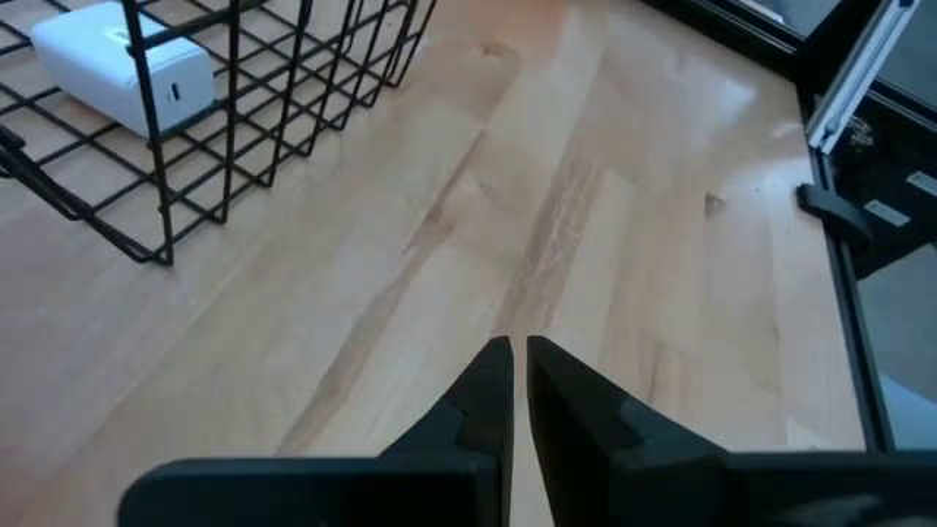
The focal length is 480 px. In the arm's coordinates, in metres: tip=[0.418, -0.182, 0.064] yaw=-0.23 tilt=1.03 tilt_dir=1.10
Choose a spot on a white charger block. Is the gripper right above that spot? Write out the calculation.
White charger block: pixel (79, 38)
Spot straight below the gripper: (431, 433)
Offset right in the picture: about -0.147 m
Offset up in the picture: about 0.121 m
Picture right, in the arm's axes = (cos(yaw), sin(yaw)) = (cos(-0.23), sin(-0.23)) = (0.974, -0.228)
Picture up, in the arm's axes = (-sin(yaw), cos(yaw)) = (0.228, 0.974)
Move = offset right * picture right + offset up * picture up = -0.147 * (0.974, -0.228) + 0.121 * (0.228, 0.974) = (-0.116, 0.151) m
New position = tip + move = (0.418, -0.182) + (-0.116, 0.151) = (0.302, -0.031) m
Length of the move = sqrt((-0.116)^2 + 0.151^2) = 0.190 m
Lined up (within 0.02 m)? 0.190 >= 0.02, so no
